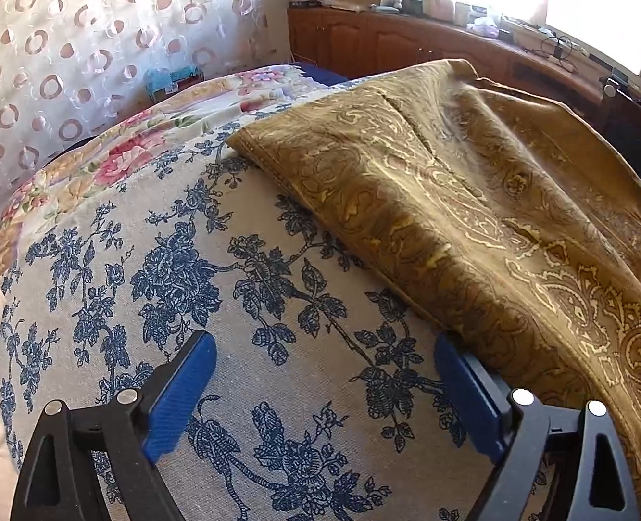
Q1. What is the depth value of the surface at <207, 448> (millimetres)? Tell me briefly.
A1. Roughly 90 millimeters from the viewpoint.

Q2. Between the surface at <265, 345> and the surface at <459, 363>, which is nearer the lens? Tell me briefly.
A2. Closer: the surface at <459, 363>

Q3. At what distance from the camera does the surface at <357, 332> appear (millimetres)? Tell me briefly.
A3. 117 millimeters.

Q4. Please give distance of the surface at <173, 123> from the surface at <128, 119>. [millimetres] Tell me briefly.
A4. Around 292 millimeters.

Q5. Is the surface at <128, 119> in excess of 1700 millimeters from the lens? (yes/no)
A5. No.

